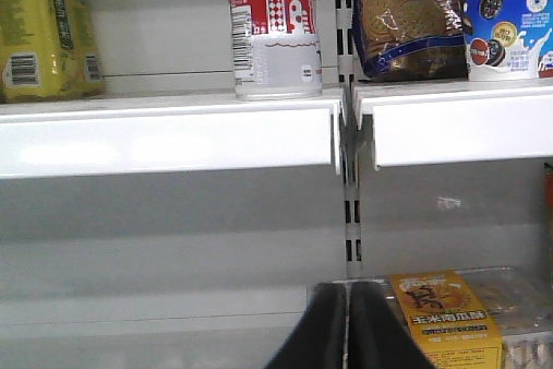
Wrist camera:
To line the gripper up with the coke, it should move 41 millimetres left and 51 millimetres up.
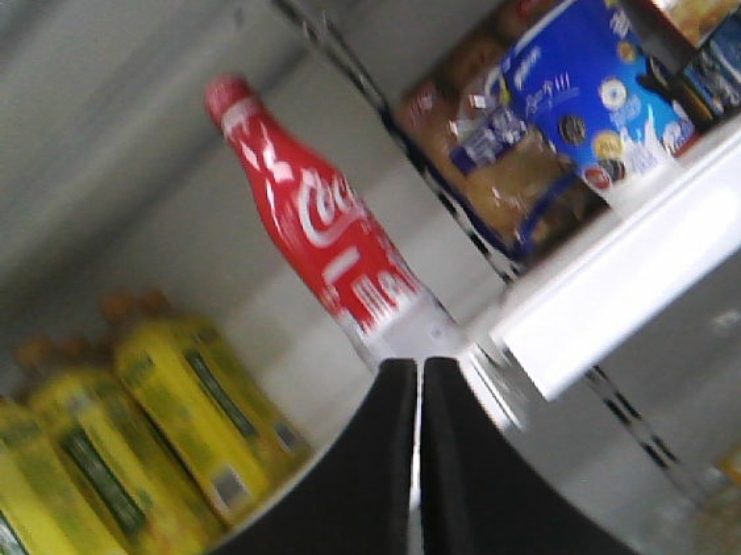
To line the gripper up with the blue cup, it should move 97 millimetres right and 27 millimetres up.
